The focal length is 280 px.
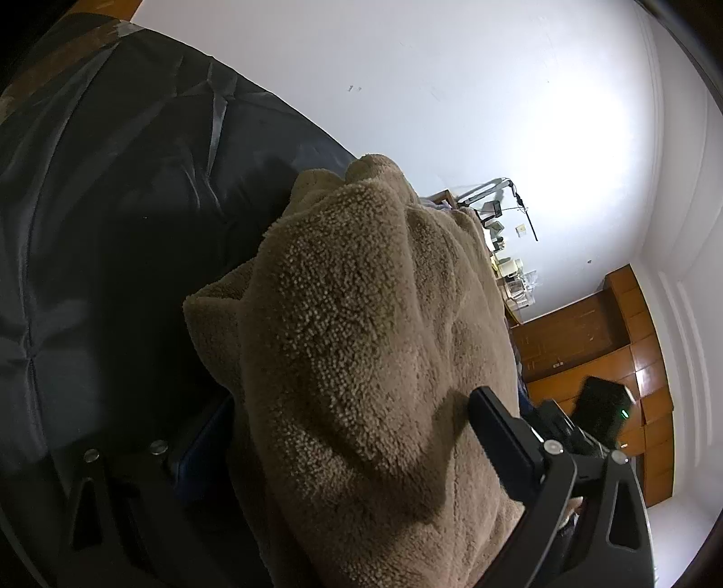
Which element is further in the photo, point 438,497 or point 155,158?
point 155,158

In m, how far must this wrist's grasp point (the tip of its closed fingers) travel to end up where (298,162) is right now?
0.198

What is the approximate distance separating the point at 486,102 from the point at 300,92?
0.979 meters

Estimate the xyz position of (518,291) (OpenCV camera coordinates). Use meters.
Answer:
(1.479, -0.164, 2.204)

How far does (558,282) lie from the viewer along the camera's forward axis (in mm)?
2726

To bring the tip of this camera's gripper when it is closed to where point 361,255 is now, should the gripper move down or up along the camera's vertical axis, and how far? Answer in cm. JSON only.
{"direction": "up", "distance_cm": 5.0}

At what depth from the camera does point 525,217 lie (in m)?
1.853

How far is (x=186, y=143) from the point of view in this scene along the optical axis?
0.135m

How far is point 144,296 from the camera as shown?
99 millimetres

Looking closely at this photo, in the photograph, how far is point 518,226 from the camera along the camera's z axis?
1945 mm

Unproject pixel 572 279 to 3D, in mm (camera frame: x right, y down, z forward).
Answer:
(2696, -378, 2673)

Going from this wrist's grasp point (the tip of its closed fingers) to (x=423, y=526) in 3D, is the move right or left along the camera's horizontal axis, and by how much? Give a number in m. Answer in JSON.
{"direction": "right", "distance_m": 0.022}

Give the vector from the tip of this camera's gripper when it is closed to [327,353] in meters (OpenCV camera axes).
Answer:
(-0.007, -0.023, -0.059)

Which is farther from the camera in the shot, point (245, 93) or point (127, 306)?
point (245, 93)

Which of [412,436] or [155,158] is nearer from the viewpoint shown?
[412,436]

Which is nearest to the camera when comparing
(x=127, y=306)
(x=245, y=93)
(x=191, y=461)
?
(x=191, y=461)

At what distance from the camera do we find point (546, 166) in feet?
4.570

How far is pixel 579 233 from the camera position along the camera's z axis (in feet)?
6.466

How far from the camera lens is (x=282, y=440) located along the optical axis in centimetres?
6.8

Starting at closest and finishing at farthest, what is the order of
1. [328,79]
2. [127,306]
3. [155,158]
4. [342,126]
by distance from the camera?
[127,306] → [155,158] → [328,79] → [342,126]

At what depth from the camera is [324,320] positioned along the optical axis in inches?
2.88

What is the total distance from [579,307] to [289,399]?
4.565m

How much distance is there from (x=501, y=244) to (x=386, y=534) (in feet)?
7.874

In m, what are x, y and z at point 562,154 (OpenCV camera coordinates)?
(1.419, -1.056, 1.281)

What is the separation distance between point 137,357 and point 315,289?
0.280 ft

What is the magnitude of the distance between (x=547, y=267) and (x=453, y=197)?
1632 millimetres

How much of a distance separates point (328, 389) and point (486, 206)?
209.3cm
